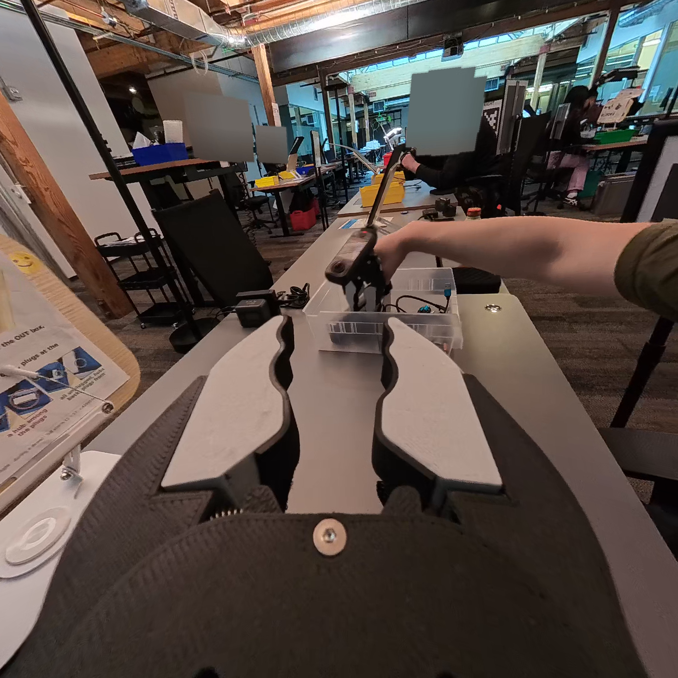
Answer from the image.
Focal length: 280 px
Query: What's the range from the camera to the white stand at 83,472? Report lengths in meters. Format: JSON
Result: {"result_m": 0.420}
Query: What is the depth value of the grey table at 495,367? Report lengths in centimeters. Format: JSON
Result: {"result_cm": 50.0}
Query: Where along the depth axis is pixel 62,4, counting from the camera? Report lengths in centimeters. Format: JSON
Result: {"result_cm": 353.3}
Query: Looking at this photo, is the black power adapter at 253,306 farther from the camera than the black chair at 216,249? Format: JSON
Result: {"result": false}
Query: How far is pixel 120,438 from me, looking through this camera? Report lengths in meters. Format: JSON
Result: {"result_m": 0.474}
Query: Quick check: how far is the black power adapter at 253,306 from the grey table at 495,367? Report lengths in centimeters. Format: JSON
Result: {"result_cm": 54.1}
